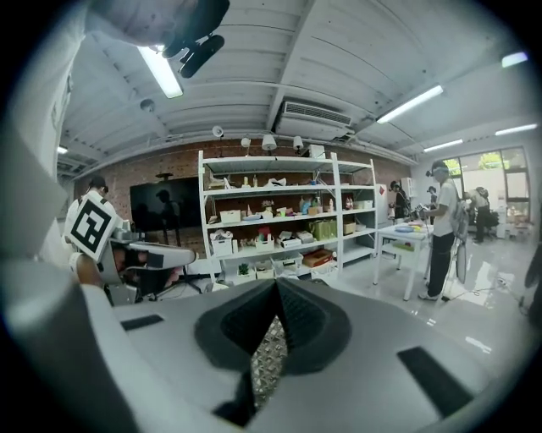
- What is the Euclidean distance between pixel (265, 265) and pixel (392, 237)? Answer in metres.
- 1.80 metres
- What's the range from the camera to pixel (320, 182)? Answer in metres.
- 2.31 metres
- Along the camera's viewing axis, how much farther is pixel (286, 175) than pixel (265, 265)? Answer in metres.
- 0.44 metres
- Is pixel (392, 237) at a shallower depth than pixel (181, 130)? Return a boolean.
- true
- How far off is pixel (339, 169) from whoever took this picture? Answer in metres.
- 2.39 metres
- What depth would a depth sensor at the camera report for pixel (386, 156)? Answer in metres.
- 2.96 metres
